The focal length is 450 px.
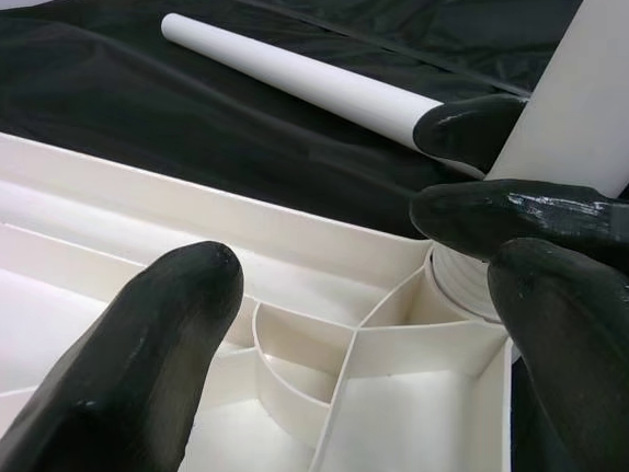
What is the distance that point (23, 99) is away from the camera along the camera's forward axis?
0.413 m

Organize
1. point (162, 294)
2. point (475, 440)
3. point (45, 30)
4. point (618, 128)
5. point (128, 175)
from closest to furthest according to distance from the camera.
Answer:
point (162, 294)
point (618, 128)
point (475, 440)
point (128, 175)
point (45, 30)

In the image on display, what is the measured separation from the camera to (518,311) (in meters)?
0.088

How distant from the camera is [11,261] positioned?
231mm

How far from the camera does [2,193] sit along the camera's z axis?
0.912 ft

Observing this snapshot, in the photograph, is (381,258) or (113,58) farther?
(113,58)

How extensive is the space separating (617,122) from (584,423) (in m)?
0.074

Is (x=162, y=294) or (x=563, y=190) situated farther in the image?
(x=563, y=190)

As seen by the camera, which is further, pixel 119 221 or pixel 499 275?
pixel 119 221

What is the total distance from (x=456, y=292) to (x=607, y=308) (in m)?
0.103

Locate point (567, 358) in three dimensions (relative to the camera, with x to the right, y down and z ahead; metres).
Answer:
(0.041, 0.020, 0.071)

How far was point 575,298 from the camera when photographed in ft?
0.231

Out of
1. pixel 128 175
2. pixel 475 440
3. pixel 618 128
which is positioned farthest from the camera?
pixel 128 175

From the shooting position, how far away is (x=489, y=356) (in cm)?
17.8

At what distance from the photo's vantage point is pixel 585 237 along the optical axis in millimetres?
110

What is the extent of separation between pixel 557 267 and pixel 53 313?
0.725ft

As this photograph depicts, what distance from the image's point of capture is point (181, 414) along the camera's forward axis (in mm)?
72

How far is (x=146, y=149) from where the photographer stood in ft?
1.178

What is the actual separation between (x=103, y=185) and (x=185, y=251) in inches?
7.79

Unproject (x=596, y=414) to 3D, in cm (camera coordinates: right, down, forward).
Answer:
(4.2, 2.7, 6.5)

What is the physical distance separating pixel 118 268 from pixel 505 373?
0.170 metres

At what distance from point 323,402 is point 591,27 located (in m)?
0.158

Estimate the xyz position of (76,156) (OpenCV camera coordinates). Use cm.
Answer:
(-13.6, -4.6, 25.8)
